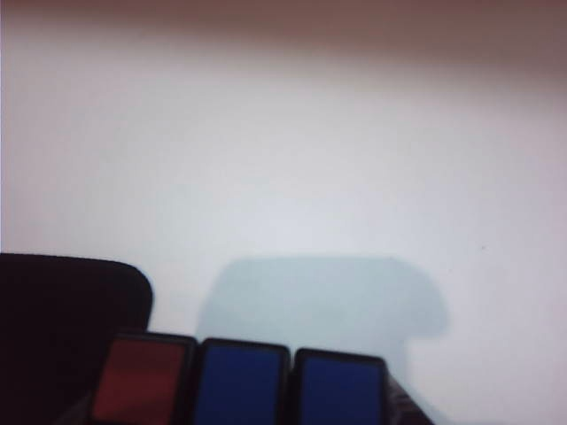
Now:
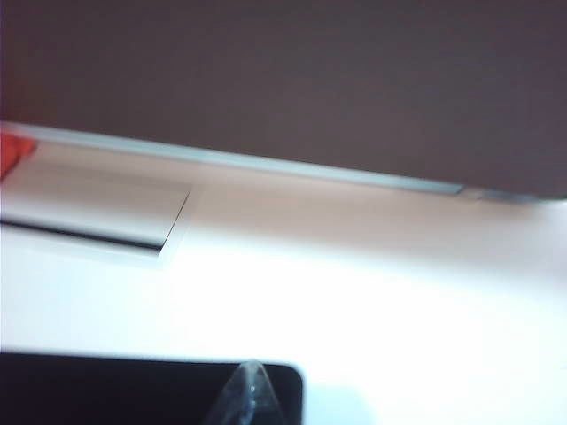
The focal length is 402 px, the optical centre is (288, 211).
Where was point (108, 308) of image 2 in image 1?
out of view
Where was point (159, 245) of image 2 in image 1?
out of view
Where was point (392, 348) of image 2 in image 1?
[361, 236]
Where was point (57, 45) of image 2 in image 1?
out of view
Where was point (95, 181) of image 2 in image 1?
out of view
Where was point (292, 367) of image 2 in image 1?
[131, 274]
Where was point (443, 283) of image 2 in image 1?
[488, 109]
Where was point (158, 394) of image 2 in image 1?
out of view
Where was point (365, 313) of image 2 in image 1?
[313, 167]
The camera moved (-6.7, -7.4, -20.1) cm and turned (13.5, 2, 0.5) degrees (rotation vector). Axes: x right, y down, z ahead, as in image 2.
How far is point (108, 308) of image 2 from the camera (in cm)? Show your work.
Same point in image 1: out of view, so can't triangulate
Depth ≈ 37.9 cm
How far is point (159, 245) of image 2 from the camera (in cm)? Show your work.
Same point in image 1: out of view, so can't triangulate
Depth ≈ 42.6 cm
